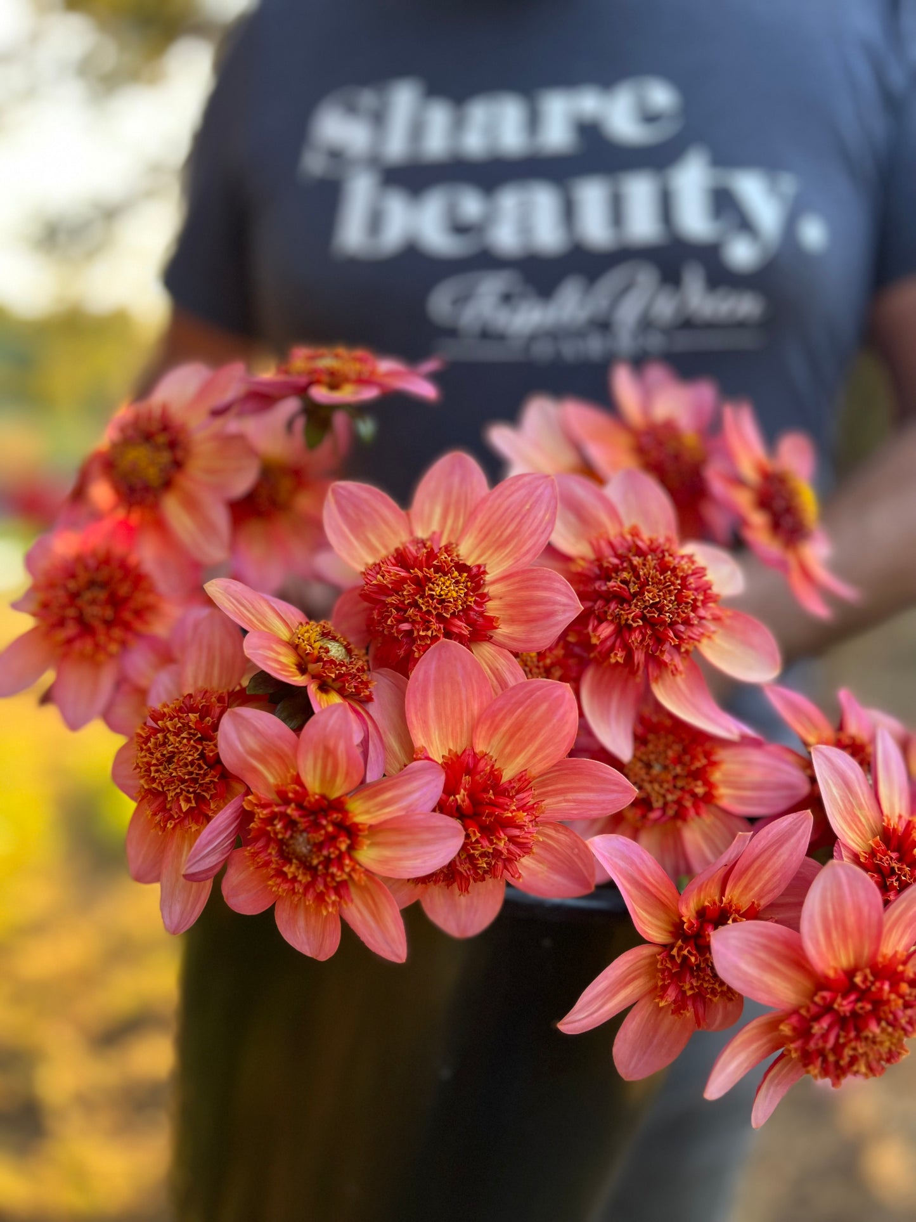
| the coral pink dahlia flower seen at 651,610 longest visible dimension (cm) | 9.2 |
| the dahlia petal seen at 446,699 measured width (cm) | 3.2 |
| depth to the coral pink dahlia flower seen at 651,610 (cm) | 44.2 |
